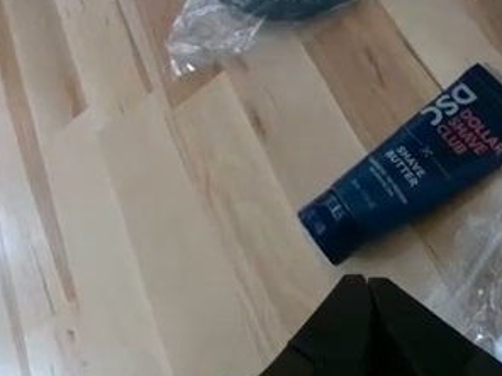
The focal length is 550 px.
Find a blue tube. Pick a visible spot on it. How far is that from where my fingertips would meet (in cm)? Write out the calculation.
Where the fingertips would meet: at (368, 313), depth ≈ 11.0 cm
Blue tube: at (470, 132), depth ≈ 22.4 cm
Forward = object depth - fingertip depth = 22.4 - 11.0 = 11.4 cm
Right of the fingertips ≈ 5.2 cm
Down from the fingertips ≈ -5.3 cm
Distance = √(forward² + right² + down²) = √(11.4² + 5.2² + (-5.3)²) = 13.6 cm
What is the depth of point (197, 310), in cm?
26.7
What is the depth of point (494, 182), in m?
0.22
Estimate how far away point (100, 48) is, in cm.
35.1
